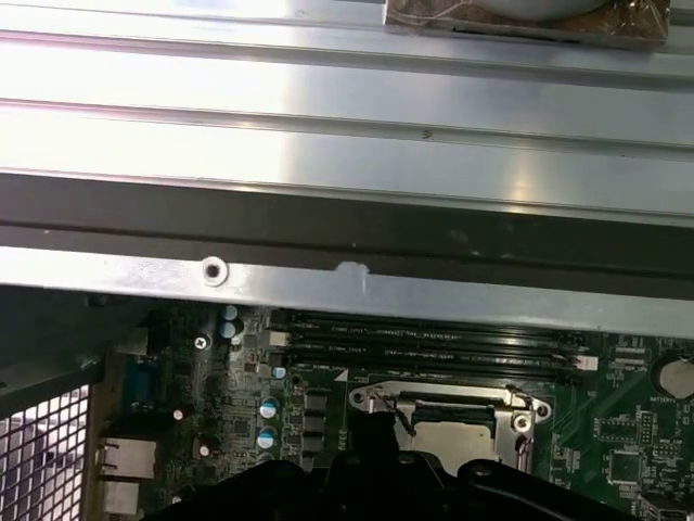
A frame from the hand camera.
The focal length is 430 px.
From where this photo was taken, how far away is the spot at (x=91, y=430)?
[a] 10.7 centimeters
[b] 18.4 centimeters
Answer: [b] 18.4 centimeters
The chip at (x=461, y=440) nearer to the lens than the spot at (x=77, y=309)?
[a] No
[b] Yes
Answer: [a] No
Along the viewing direction, how far away is the spot at (x=334, y=345)?
[a] 8.0 centimeters
[b] 36.1 centimeters
[c] 13.2 centimeters
[d] 21.8 centimeters
Answer: [d] 21.8 centimeters
Find the real distance, not the image one, between the chip at (x=461, y=440) and the spot at (x=85, y=499).
[a] 17.1 centimeters
[b] 10.8 centimeters
Answer: [a] 17.1 centimeters
Checking: how far is the spot at (x=357, y=148) from my camera right now?
[a] 14.1 centimeters
[b] 25.1 centimeters
Answer: [b] 25.1 centimeters
